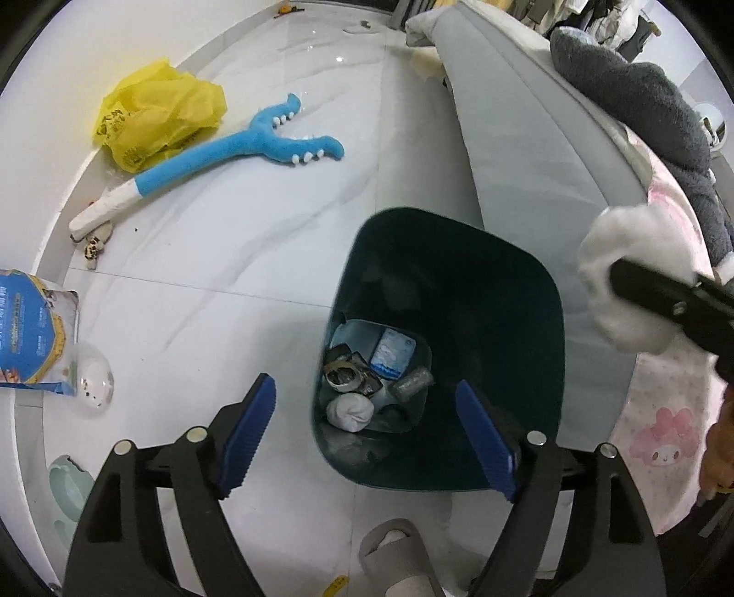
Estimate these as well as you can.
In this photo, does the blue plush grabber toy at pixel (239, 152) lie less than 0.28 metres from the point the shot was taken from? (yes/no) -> No
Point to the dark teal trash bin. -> (514, 294)
